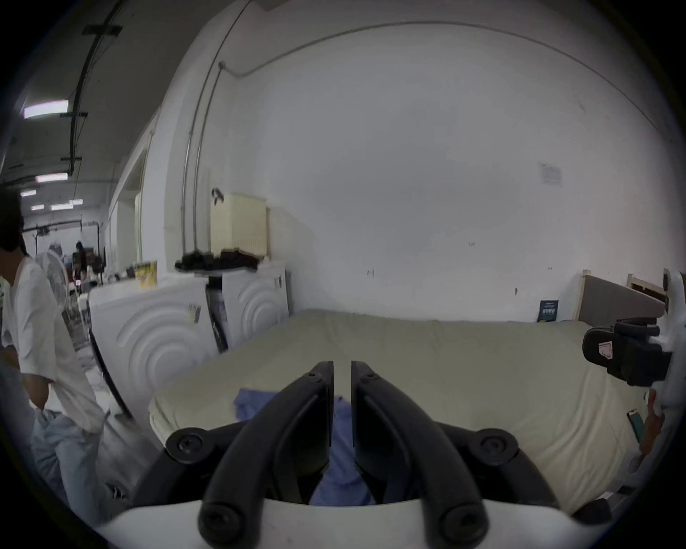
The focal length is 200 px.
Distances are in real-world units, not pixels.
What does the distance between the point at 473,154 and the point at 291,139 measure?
1371 mm

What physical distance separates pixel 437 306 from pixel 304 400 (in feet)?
4.235

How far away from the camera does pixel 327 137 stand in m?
1.284

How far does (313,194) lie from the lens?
4.565 ft

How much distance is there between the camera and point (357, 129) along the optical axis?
119.9 cm

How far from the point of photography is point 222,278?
0.892 metres

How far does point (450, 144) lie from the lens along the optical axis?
1.009m

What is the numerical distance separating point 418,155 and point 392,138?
0.696ft

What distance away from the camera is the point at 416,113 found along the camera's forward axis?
103.7 centimetres

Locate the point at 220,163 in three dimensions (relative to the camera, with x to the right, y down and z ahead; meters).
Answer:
(-1.252, -1.146, 1.622)

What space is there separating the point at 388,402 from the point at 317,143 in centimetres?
164.2

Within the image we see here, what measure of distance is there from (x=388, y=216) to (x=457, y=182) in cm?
50.5

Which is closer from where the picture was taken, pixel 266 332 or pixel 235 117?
pixel 266 332

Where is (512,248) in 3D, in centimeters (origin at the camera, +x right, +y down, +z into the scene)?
(105.1, -16.9, 97.3)

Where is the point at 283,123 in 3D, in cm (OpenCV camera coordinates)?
(-52.3, -132.4, 139.4)

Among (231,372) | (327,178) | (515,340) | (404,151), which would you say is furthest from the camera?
(327,178)

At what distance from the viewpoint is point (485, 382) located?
52.1 centimetres

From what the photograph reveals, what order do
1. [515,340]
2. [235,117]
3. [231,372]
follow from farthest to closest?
[235,117]
[515,340]
[231,372]

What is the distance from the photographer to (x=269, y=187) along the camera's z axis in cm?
152.4

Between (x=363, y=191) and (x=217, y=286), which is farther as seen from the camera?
(x=363, y=191)

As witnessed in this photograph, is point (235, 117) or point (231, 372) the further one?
point (235, 117)

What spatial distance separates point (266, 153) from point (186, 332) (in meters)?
1.542

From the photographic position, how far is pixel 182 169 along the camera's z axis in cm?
127.7
